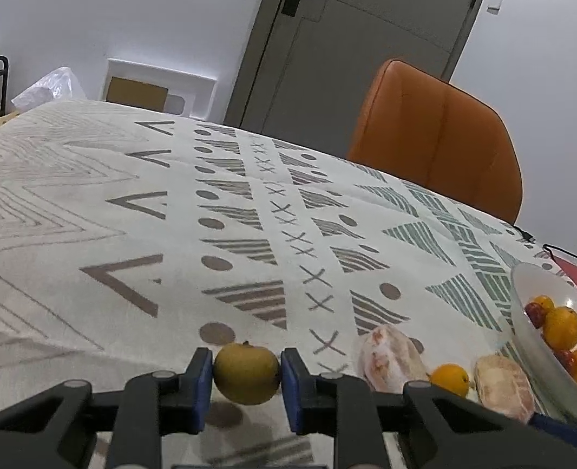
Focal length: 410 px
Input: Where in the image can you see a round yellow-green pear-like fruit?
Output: (245, 373)
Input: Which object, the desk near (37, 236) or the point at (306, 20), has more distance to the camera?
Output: point at (306, 20)
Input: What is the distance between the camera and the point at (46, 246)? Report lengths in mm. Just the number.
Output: 194
